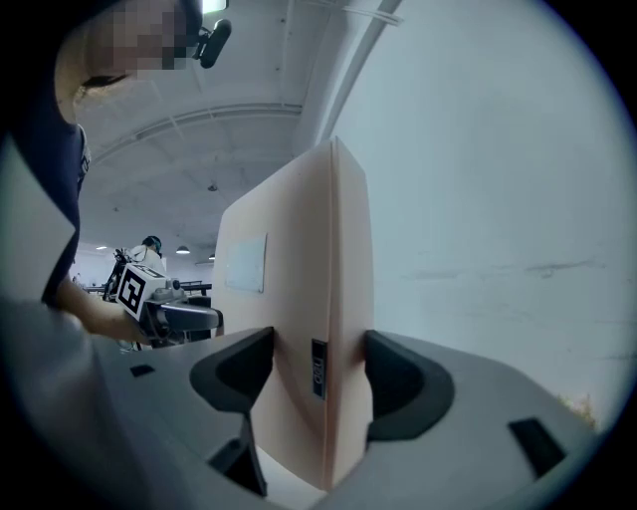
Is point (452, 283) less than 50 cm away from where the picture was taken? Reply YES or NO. YES
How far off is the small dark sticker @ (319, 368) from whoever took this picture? The small dark sticker @ (319, 368) is at a depth of 7.7 cm.
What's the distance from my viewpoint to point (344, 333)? The camera is separated from point (344, 333) by 7.8 cm.
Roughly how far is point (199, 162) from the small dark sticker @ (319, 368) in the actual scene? Taking depth into account, point (199, 162) and the small dark sticker @ (319, 368) are 405.0 cm apart.
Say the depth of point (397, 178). Looking through the camera, point (397, 178) is about 46.8 cm away.
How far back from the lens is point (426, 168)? The image puts point (426, 168) at a depth of 34.8 cm.
